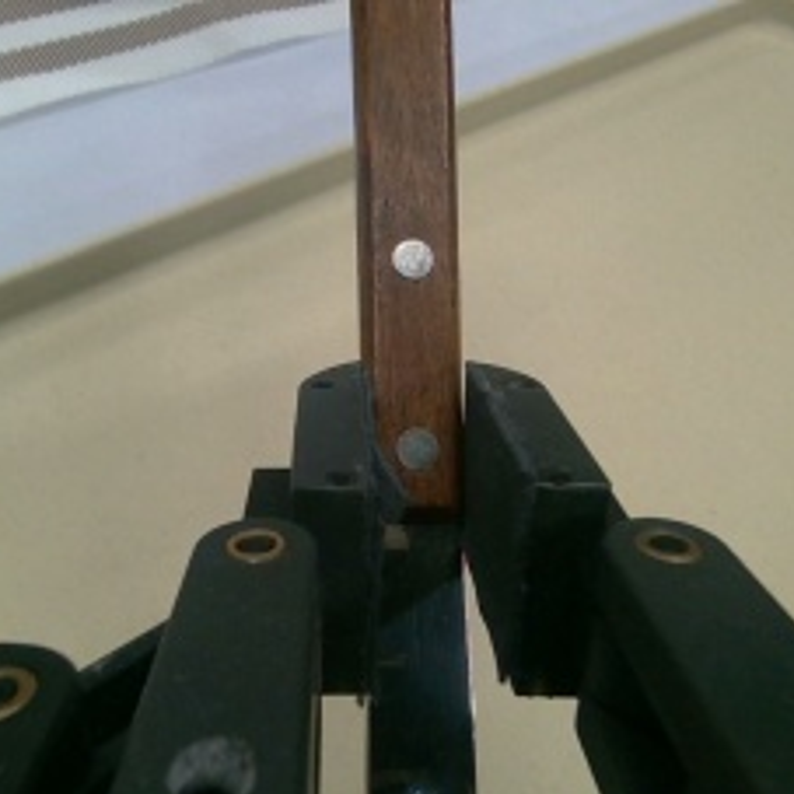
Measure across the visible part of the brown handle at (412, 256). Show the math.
Physical size ≈ 1.3 cm
Edge pixels: (362, 258), (456, 255)
Size in the image = sqrt((456 - 362)^2 + (258 - 255)^2) = 94 px
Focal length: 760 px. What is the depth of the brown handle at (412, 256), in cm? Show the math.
Distance = focal length * physical size / size in the image = 760 * 1.3 / 94 = 10.5 cm
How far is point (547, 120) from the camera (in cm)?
25.1
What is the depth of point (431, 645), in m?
0.090
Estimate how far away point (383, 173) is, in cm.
10.6
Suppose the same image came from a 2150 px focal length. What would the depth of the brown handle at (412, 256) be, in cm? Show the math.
Distance = focal length * physical size / size in the image = 2150 * 1.3 / 94 = 29.7 cm
